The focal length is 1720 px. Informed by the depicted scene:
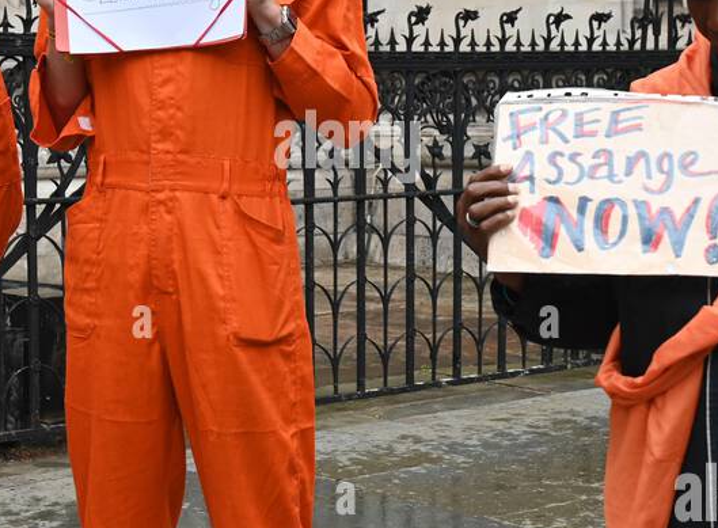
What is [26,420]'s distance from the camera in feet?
27.5

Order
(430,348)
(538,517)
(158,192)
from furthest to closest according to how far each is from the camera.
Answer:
1. (430,348)
2. (538,517)
3. (158,192)

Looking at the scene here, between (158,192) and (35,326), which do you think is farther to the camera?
(35,326)

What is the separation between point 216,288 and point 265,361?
19cm

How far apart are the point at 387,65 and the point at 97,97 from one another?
624 cm

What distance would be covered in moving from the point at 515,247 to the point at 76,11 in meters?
1.21

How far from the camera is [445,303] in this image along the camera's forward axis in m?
13.3

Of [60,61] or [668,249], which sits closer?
[668,249]

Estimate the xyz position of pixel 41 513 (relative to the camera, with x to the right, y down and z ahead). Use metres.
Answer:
(-1.27, 1.00, 6.93)

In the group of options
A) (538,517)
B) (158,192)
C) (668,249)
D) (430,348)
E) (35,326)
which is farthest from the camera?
(430,348)

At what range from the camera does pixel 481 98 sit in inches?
415

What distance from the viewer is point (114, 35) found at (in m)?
3.48

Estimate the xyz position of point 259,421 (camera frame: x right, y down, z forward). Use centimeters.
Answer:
(-20, 32, 349)

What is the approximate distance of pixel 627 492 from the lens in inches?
110

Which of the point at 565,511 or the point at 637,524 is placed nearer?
the point at 637,524

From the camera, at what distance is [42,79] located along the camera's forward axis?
3.61 m

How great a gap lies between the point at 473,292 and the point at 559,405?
4859 mm

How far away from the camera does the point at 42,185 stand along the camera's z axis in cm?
1240

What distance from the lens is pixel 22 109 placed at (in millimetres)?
8244

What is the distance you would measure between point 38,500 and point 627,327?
15.6ft

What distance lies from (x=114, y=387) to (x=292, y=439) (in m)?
0.38

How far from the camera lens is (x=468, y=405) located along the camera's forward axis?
9.31 metres

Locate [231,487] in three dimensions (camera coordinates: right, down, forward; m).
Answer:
(-0.26, 0.45, 3.51)
